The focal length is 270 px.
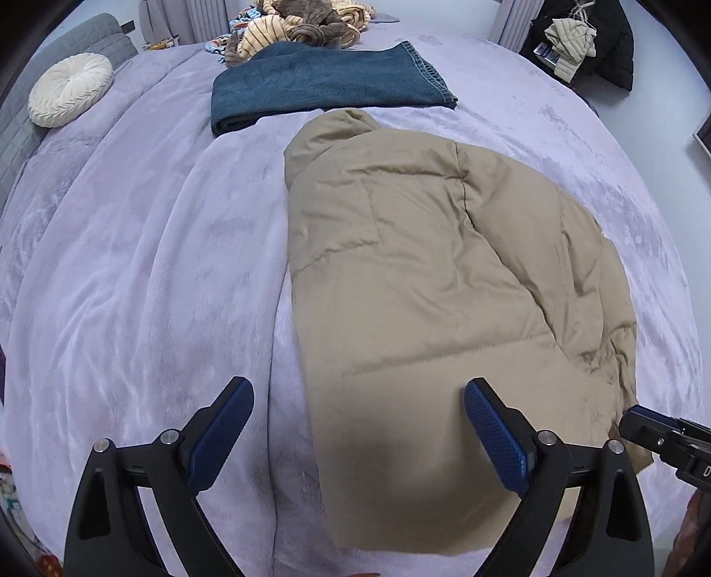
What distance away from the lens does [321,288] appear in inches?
6.60

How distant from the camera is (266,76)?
370 mm

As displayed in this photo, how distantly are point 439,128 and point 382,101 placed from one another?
0.11 meters

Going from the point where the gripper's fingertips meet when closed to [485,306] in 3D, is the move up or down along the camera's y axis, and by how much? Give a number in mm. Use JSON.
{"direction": "up", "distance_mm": 32}

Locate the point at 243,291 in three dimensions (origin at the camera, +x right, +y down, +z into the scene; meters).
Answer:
(-0.107, -0.010, 0.245)

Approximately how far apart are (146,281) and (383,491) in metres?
0.30

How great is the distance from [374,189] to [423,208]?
3.5 cm

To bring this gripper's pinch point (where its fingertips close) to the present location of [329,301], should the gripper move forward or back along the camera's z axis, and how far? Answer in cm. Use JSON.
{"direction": "forward", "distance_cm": 3.1}

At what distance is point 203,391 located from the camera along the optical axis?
207 mm

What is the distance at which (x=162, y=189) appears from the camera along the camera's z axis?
0.28 meters

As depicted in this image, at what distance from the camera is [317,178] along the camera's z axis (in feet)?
0.62

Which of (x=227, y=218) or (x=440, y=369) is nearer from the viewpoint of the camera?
(x=440, y=369)

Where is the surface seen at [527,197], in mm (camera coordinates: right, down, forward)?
(119, -74, 156)

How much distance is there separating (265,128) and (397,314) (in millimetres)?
370

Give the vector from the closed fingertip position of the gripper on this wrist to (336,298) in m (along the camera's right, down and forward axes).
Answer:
(-0.011, -0.037, 0.029)

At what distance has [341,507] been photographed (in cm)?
12.3

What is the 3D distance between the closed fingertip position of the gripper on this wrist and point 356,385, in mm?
13

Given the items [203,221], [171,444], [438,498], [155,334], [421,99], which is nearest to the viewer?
[171,444]

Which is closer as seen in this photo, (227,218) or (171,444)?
(171,444)

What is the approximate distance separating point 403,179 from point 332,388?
14.1 cm

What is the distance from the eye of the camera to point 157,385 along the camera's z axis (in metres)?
0.20

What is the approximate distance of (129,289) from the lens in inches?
9.12

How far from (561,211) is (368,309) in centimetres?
16.3

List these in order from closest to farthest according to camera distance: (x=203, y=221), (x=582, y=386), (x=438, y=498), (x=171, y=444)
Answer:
(x=171, y=444)
(x=438, y=498)
(x=582, y=386)
(x=203, y=221)

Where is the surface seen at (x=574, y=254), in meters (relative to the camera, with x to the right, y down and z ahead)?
(0.158, -0.035, 0.151)

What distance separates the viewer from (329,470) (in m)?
0.13

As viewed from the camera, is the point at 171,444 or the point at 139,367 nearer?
the point at 171,444
